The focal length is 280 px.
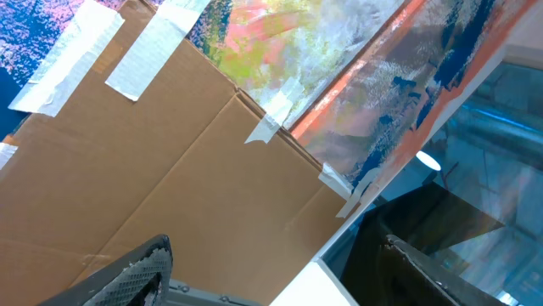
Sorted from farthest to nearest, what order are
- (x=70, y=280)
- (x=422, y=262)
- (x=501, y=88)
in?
1. (x=501, y=88)
2. (x=70, y=280)
3. (x=422, y=262)

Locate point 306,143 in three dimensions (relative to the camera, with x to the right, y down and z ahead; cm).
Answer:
(7.7, -2.3, 64.4)

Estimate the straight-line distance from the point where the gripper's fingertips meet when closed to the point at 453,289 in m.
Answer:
0.053

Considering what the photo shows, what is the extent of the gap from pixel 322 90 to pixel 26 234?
58.5 centimetres

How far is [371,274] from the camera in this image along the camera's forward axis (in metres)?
0.861

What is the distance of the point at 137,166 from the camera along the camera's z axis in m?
0.468

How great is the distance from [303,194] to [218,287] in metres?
0.340

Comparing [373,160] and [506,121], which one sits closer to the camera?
[373,160]

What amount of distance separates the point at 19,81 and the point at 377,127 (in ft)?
2.377

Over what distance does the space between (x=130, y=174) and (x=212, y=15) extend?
0.293 meters

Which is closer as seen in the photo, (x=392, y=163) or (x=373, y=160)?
(x=373, y=160)

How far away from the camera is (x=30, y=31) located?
33.5cm

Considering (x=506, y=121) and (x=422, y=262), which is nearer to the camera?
(x=422, y=262)

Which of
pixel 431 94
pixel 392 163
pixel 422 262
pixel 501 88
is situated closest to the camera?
pixel 422 262

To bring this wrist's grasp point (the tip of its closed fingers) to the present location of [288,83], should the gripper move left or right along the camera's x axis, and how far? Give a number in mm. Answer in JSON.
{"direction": "right", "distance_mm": 29}

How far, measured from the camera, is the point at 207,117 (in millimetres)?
489

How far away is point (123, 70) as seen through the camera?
0.390 m

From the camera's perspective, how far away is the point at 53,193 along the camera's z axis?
1.380 ft

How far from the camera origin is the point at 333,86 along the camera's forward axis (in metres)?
0.605

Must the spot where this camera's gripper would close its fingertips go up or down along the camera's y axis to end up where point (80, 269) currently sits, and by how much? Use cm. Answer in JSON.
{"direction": "down", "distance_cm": 18.1}

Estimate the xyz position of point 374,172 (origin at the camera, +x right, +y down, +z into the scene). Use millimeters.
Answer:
(307, 60, 837)

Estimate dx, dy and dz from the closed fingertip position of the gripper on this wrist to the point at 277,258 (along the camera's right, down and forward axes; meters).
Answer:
(0.011, 0.274, 0.708)

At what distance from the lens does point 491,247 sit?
3192 mm

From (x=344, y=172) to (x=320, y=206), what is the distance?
0.117 m

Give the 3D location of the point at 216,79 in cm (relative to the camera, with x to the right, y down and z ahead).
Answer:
(-9.6, -12.4, 46.5)

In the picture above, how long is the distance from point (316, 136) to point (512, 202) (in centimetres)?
309.2

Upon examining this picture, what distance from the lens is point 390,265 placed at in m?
0.089
